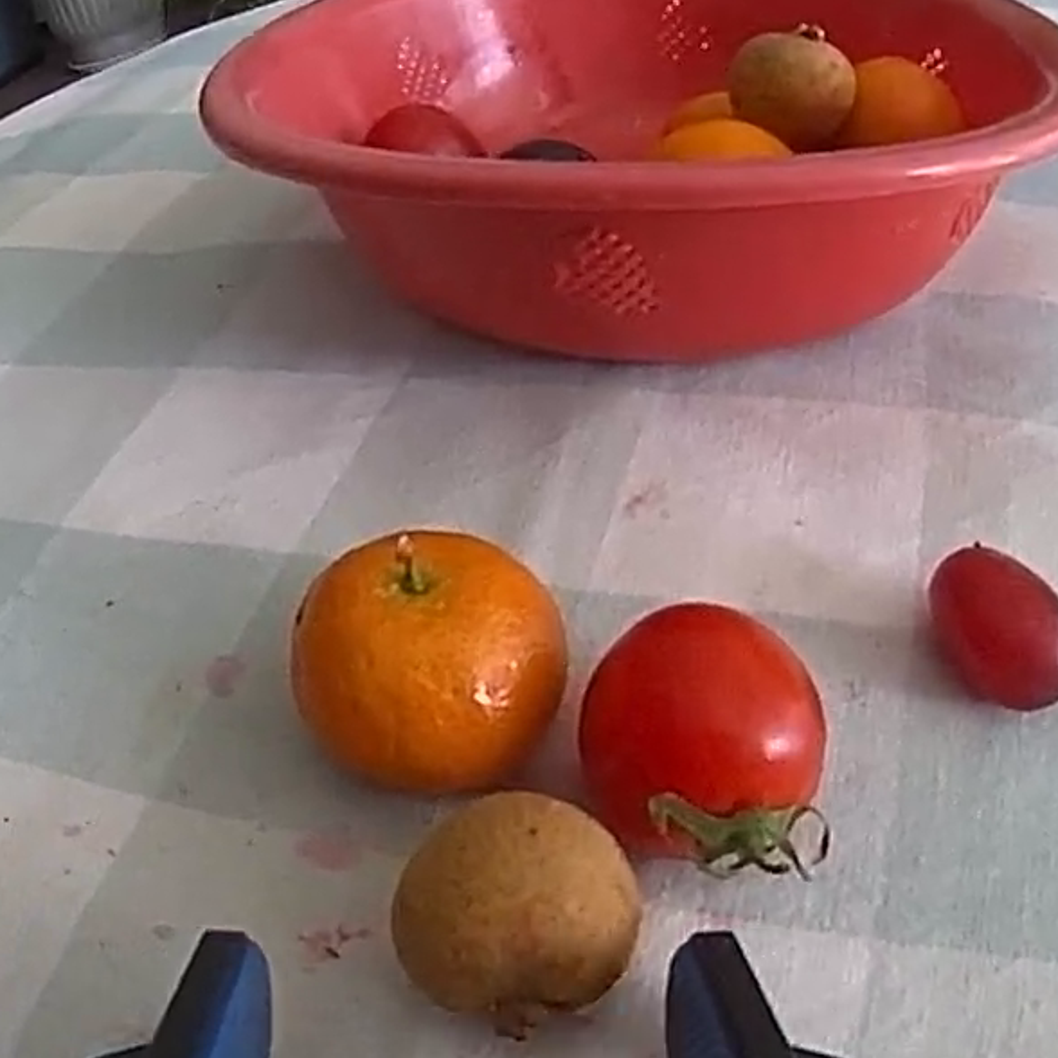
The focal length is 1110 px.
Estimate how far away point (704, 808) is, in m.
0.13
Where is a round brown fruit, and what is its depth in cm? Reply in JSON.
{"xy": [520, 905], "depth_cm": 11.8}
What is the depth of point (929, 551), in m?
0.17
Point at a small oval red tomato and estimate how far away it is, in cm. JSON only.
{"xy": [1010, 637], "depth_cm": 14.2}
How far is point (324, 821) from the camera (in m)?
0.16
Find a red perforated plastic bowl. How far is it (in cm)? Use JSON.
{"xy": [619, 256], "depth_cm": 17.3}
